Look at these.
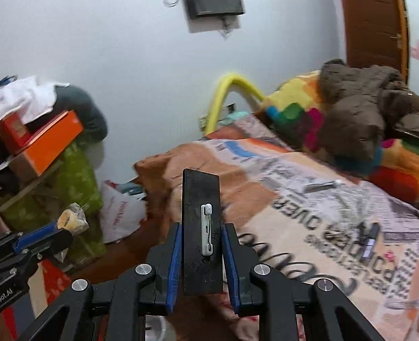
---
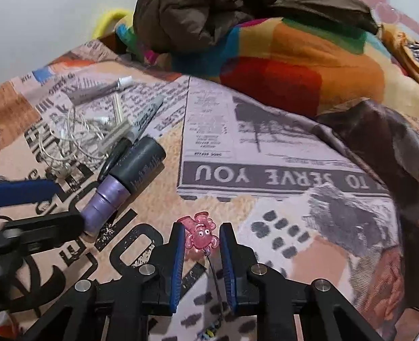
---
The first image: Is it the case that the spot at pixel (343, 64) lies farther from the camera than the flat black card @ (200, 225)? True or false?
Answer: true
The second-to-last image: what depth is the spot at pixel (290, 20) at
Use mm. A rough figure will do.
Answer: 1448mm
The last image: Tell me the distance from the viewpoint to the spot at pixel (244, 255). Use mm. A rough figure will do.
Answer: 88mm
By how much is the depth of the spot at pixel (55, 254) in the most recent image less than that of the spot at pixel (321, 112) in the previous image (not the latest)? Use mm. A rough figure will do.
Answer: 575mm
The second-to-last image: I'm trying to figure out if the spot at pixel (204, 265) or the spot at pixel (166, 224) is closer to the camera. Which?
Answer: the spot at pixel (204, 265)
